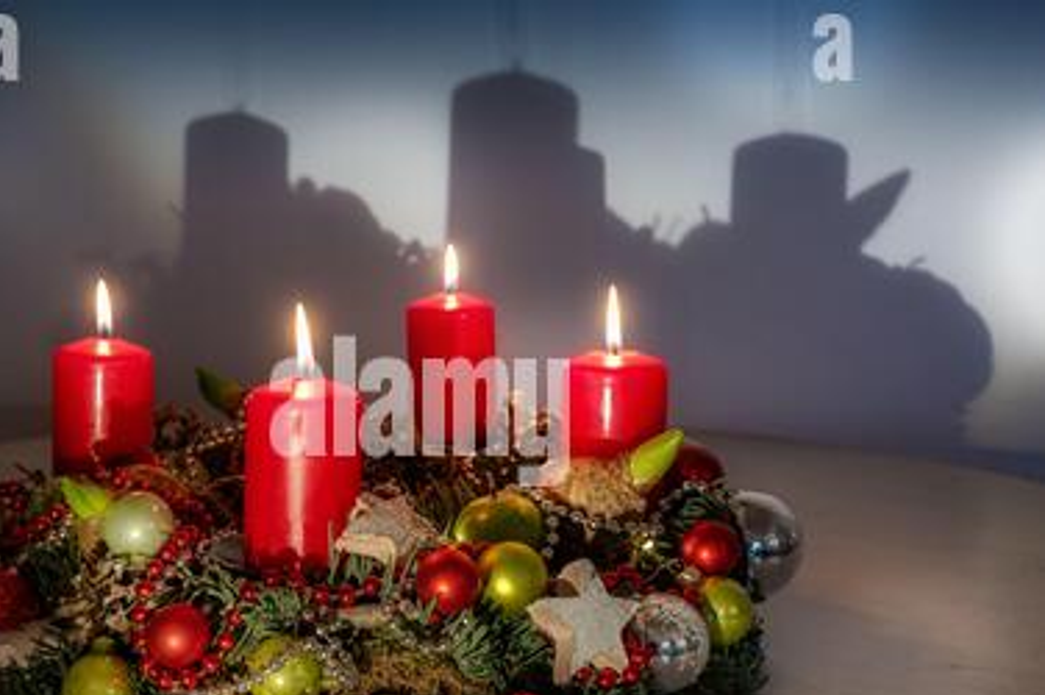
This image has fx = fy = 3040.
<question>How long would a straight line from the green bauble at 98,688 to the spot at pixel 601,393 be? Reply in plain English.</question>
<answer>Straight-line distance, the green bauble at 98,688 to the spot at pixel 601,393: 0.33 m.</answer>
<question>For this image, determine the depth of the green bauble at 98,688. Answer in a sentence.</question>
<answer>The estimated depth of the green bauble at 98,688 from the camera is 1.38 m.</answer>
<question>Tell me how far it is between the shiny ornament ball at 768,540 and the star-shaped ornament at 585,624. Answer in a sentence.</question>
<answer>In the real scene, the shiny ornament ball at 768,540 and the star-shaped ornament at 585,624 are separated by 0.20 m, point to point.</answer>
